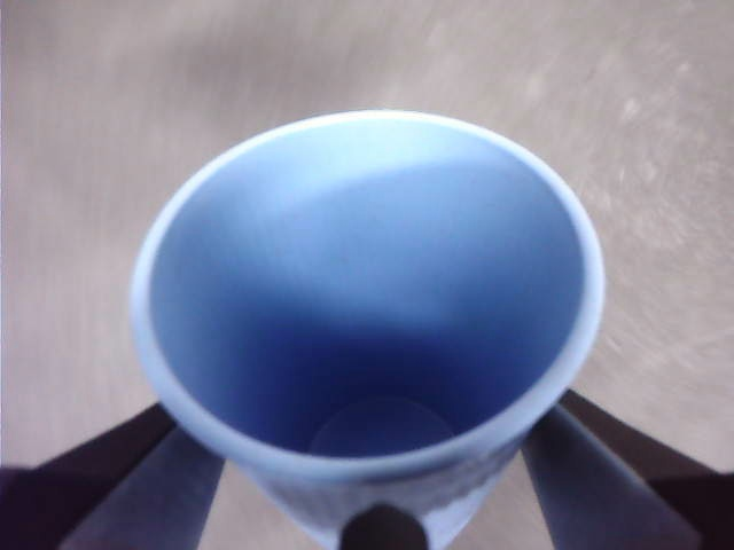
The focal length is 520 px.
1. quick q: the cup at (x=367, y=298) under 35 cm from the cam?
Yes
2. I'd like the distance from the camera to the point at (x=304, y=95). A rough figure will do.
About 27 cm
3. Quick check: how far is the cup at (x=367, y=298) from the point at (x=635, y=478)? A rough figure will do.
About 8 cm
4. Between the point at (x=53, y=417) and the point at (x=384, y=471), which is further from where the shot was taken?
The point at (x=53, y=417)
5. Depth comparison between the point at (x=635, y=478) and the point at (x=555, y=50): which is farther?
The point at (x=555, y=50)
6. Checking: how far is the point at (x=233, y=56) from my camera right now? A rough figure will do.
About 26 cm
